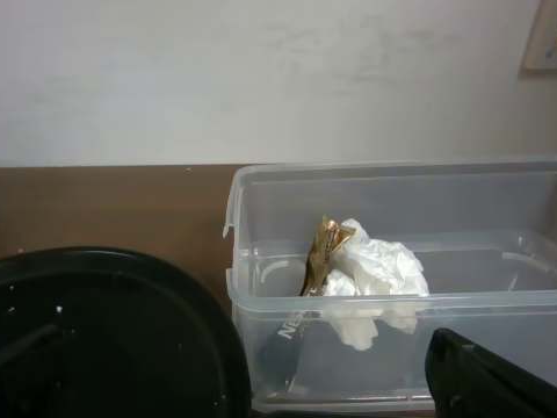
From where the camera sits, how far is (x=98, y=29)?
0.524 m

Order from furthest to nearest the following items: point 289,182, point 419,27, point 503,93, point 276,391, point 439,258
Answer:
point 503,93 > point 419,27 > point 439,258 > point 289,182 > point 276,391

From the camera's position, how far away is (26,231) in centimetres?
44.8

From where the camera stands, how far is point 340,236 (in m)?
0.350

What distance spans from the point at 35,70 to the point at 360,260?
1.856 feet

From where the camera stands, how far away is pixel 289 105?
0.585 m

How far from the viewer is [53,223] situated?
46.5 centimetres

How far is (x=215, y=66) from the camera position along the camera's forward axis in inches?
21.84

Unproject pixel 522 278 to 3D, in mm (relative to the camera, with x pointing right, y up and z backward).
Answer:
(230, -65, -376)

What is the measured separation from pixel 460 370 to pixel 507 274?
34.7 centimetres

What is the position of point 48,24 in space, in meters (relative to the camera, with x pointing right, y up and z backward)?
(-0.337, 0.270, -0.518)

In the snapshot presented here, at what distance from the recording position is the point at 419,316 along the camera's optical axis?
0.206 meters

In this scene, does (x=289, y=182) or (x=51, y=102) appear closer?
(x=289, y=182)

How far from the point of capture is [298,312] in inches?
7.77

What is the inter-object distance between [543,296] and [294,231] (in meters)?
0.216

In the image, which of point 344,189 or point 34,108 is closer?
point 344,189

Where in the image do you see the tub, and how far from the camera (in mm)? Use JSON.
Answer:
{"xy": [260, 232], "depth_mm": 380}

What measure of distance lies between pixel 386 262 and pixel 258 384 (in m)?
0.133
